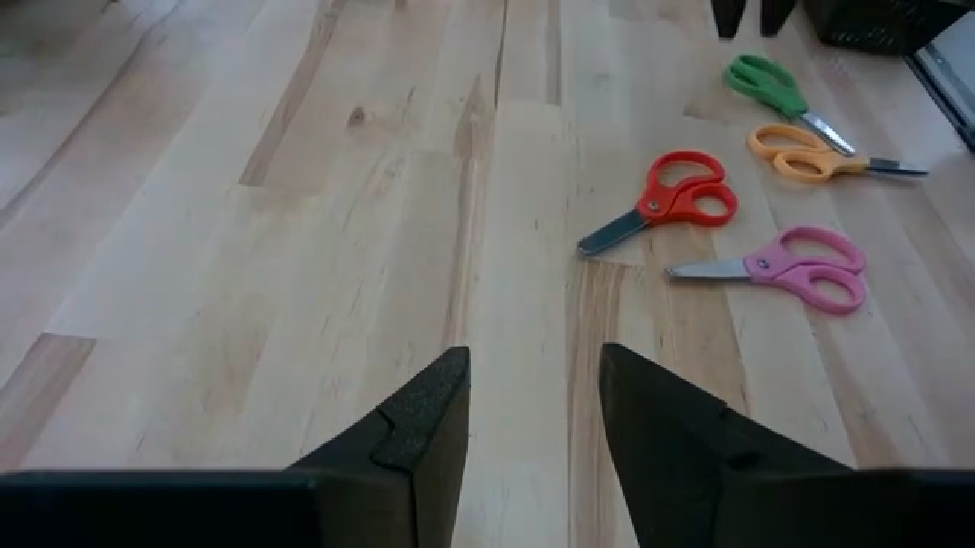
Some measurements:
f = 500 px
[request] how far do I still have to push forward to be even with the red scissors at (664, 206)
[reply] About 7.1 inches.
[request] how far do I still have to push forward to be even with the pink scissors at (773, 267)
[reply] About 6.1 inches.
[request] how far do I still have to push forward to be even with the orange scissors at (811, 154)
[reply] About 9.4 inches.
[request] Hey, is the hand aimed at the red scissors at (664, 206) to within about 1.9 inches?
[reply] No.
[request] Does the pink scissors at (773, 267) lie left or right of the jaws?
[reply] Right.
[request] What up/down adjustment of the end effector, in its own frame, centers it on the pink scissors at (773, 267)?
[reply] Down 1.1 inches.
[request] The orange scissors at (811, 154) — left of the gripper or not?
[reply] No.
